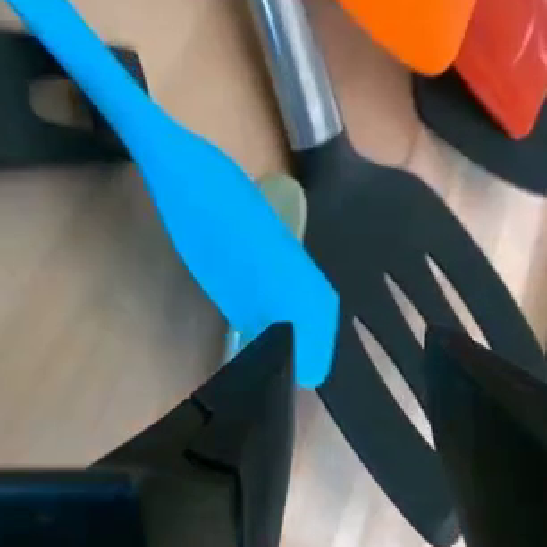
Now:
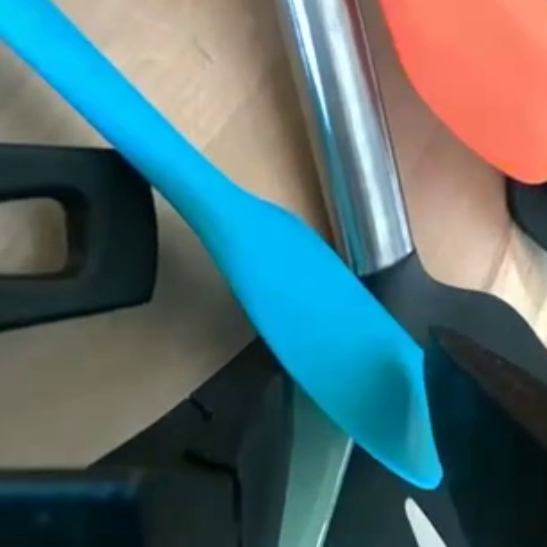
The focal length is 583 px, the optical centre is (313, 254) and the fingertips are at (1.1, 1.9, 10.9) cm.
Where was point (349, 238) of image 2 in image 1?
[292, 118]
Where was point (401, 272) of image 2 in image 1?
[334, 148]
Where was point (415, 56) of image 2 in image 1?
out of view
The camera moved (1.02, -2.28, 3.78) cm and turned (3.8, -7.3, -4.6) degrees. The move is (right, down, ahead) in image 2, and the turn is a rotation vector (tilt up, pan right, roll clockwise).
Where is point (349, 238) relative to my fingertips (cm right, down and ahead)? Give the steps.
Same point in image 1: (292, 118)
Lens distortion: small
Corrected for the turn = (292, 118) rotated by (-3.8, 7.3, 4.6) degrees = (376, 159)
Parallax in y = 159 − 238 = -79 px
Pixels from centre = 159 − 254 = -95 px
Depth = (focal length × move down − pixels from centre × move ahead) ÷ parallax = (583 × (-2.28) − (-95) × 3.78) ÷ (-79) = (-1329.24 − (-359.1)) ÷ (-79) = -970.14 ÷ (-79) = 12.3 cm
Right of the camera = (x − centre x) × depth ÷ focal length = (349 − 313) × 12.3 ÷ 583 = 0.8 cm
Down from the camera = (y − centre y) × depth ÷ focal length = (238 − 254) × 12.3 ÷ 583 = -0.3 cm
Offset = (right, down, depth) − fingertips = (0.8, -0.3, 12.3) − (1.1, 1.9, 10.9) = (-0.3, -2.2, 1.4) cm
Between the fingers? no
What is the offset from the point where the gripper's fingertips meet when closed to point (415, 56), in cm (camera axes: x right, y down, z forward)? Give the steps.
Same point in image 1: out of view, so can't triangulate
Depth ≈ 11.3 cm
Right of the camera = (x − centre x) × depth ÷ focal length = (415 − 313) × 11.3 ÷ 583 = 2.0 cm
Down from the camera = (y − centre y) × depth ÷ focal length = (56 − 254) × 11.3 ÷ 583 = -3.8 cm
Offset = (right, down, depth) − fingertips = (2.0, -3.8, 11.3) − (1.1, 1.9, 10.9) = (0.9, -5.7, 0.4) cm
Between the fingers? no
